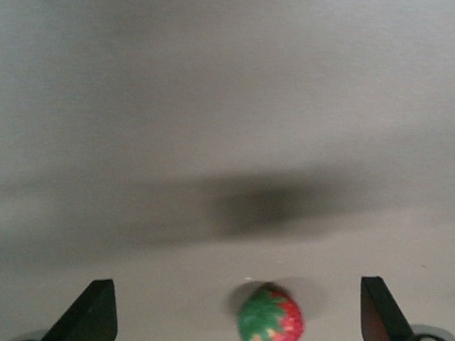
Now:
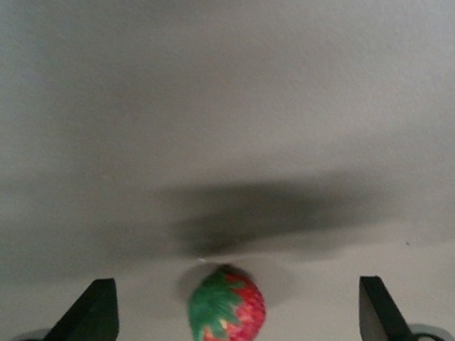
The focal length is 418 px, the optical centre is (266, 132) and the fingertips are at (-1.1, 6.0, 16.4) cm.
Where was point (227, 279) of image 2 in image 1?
[272, 295]
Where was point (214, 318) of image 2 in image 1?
[262, 328]
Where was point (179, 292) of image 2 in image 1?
[228, 306]
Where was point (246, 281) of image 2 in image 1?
[288, 297]
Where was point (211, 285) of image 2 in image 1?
[258, 300]
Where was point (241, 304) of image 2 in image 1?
[284, 316]
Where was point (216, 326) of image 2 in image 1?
[264, 334]
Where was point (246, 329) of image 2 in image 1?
[289, 338]
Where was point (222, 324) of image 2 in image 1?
[269, 333]
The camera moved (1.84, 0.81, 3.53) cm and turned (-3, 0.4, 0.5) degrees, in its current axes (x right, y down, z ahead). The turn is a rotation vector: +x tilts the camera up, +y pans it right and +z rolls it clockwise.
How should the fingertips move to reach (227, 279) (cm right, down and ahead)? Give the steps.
Same point in image 1: (272, 295)
Lens distortion: small
Corrected for the turn = (272, 295) rotated by (3, -0.4, -0.5) degrees = (270, 270)
Shift in x = 270 - 227 = 43 px
Pixels from centre = 270 - 266 = 4 px
Depth = (focal length * move right - pixels from centre * move ahead) / shift = (418 * 1.84 - 4 * 3.53) / 43 = (769.12 - 14.12) / 43 = 755 / 43 = 17.6 cm
Right of the camera = (x - centre x) * depth / focal length = (227 - 266) * 17.6 / 418 = -1.6 cm
Down from the camera = (y - centre y) * depth / focal length = (279 - 132) * 17.6 / 418 = 6.2 cm
Offset = (right, down, depth) - fingertips = (-1.6, 6.2, 17.6) - (-1.1, 6.0, 16.4) = (-0.5, 0.2, 1.2) cm
Between the fingers? maybe
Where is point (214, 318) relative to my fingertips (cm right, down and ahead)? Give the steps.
Same point in image 1: (262, 328)
Lens distortion: small
Corrected for the turn = (262, 328) rotated by (3, -0.4, -0.5) degrees = (261, 302)
Shift in x = 261 - 214 = 47 px
Pixels from centre = 261 - 266 = -5 px
Depth = (focal length * move right - pixels from centre * move ahead) / shift = (418 * 1.84 - (-5) * 3.53) / 47 = (769.12 - (-17.65)) / 47 = 786.77 / 47 = 16.7 cm
Right of the camera = (x - centre x) * depth / focal length = (214 - 266) * 16.7 / 418 = -2.1 cm
Down from the camera = (y - centre y) * depth / focal length = (318 - 132) * 16.7 / 418 = 7.4 cm
Offset = (right, down, depth) - fingertips = (-2.1, 7.4, 16.7) - (-1.1, 6.0, 16.4) = (-1.0, 1.4, 0.3) cm
Between the fingers? maybe
